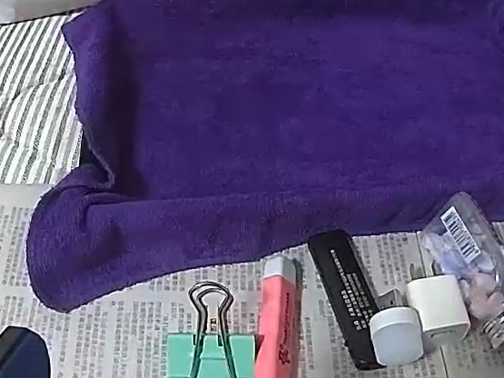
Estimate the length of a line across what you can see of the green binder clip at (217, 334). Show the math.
True size ≈ 4.1 cm
Opposite edges: (169, 334), (251, 334)
Size in the image = 251 - 169 = 82 px
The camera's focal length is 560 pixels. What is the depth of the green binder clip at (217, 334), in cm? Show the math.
Distance from the camera = focal length * true size / size in the image = 560 * 4.1 / 82 = 28.0 cm
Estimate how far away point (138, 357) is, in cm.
25.8
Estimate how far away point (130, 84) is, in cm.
37.3
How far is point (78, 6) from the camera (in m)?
0.437
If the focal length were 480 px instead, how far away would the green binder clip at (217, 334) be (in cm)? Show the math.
Distance from the camera = focal length * true size / size in the image = 480 * 4.1 / 82 = 24.0 cm
